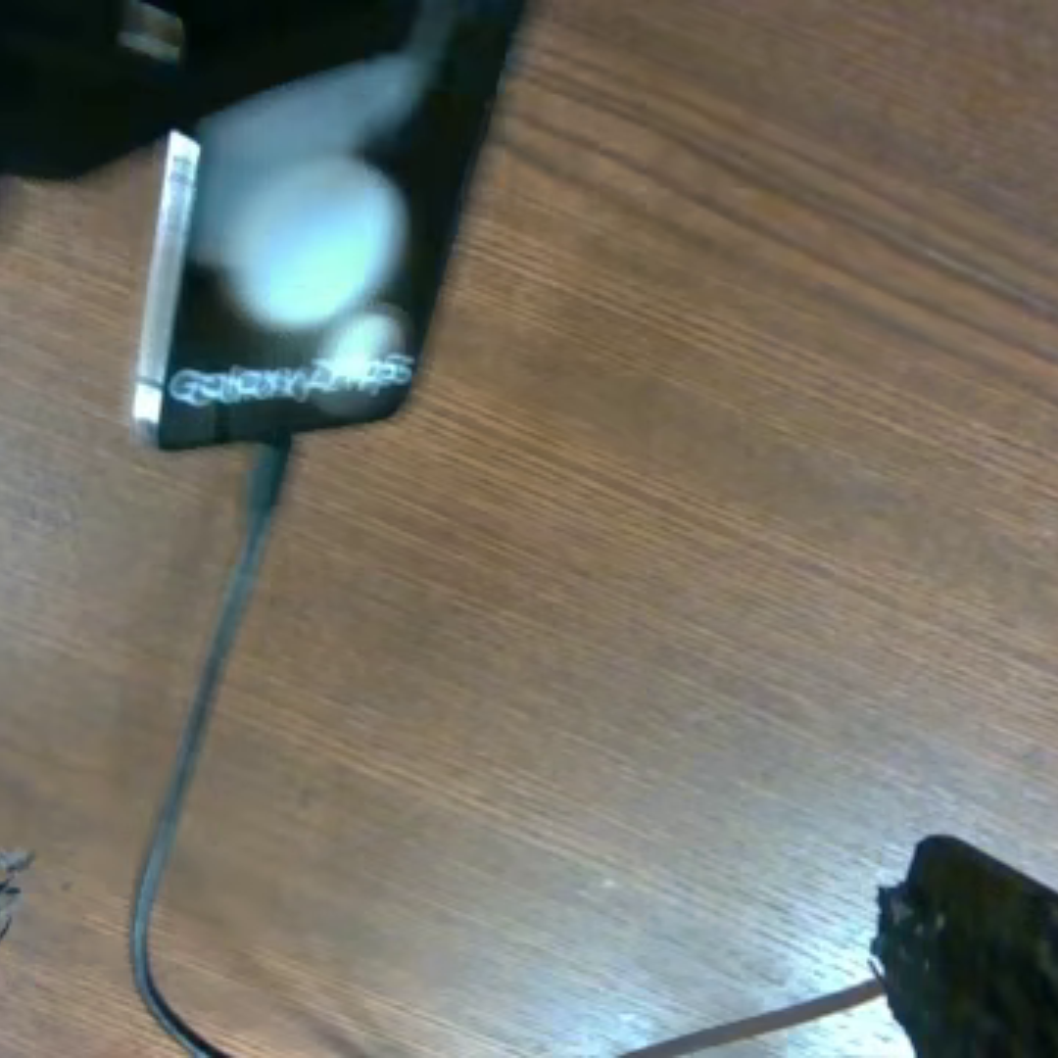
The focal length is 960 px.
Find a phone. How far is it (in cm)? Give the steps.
Pixel: (312, 201)
Opposite edges: (166, 172), (448, 255)
Span in pixels = √((448 − 166)² + (255 − 172)²) = 294 px
Actual span ≈ 6.1 cm
Distance = focal length × actual span ÷ span in pixels = 960 × 6.1 ÷ 294 = 19.9 cm
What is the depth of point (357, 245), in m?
0.19
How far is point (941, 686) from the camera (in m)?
0.27
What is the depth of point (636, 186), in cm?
26.2
